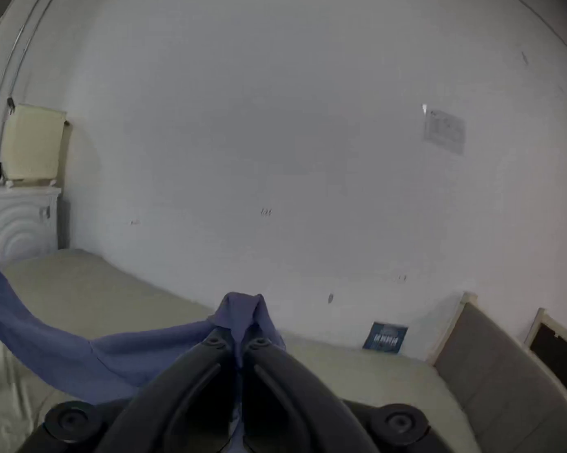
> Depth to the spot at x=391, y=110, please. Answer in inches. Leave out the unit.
31.8
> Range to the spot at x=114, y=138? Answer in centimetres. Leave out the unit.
94.0
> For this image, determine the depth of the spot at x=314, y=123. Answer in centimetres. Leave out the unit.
84.5
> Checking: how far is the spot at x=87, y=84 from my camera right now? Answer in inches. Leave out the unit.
36.2
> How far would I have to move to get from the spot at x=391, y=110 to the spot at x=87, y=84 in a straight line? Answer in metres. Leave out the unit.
1.715
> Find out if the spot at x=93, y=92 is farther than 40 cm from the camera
yes
